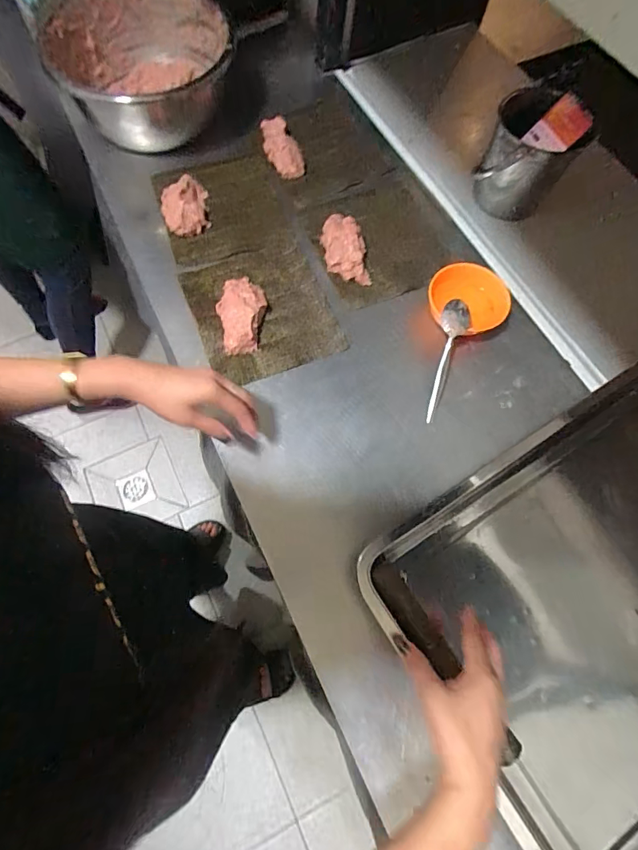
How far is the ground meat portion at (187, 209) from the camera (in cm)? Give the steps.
Edge pixels: (185, 173), (185, 238)
Physical size: about 10.0 cm
Size in pixels = 238 - 173 = 65 px
Focal length: about 440 px
Depth = focal length * physical size / size in pixels = 440 * 10.0 / 65 = 67.7 cm
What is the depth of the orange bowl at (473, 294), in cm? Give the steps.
Edge pixels: (427, 298), (511, 298)
Physical size: about 11.5 cm
Size in pixels = 511 - 427 = 84 px
Depth = focal length * physical size / size in pixels = 440 * 11.5 / 84 = 60.2 cm
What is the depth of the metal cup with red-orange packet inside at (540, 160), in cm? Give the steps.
Edge pixels: (572, 93), (479, 207)
Physical size: about 22.0 cm
Size in pixels = sqrt((572 - 479)^2 + (207 - 93)^2) = 147 px
Depth = focal length * physical size / size in pixels = 440 * 22.0 / 147 = 65.9 cm
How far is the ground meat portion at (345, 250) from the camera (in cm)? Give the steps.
Edge pixels: (339, 213), (356, 284)
Physical size: about 10.8 cm
Size in pixels = sqrt((356 - 339)^2 + (284 - 213)^2) = 73 px
Depth = focal length * physical size / size in pixels = 440 * 10.8 / 73 = 65.1 cm
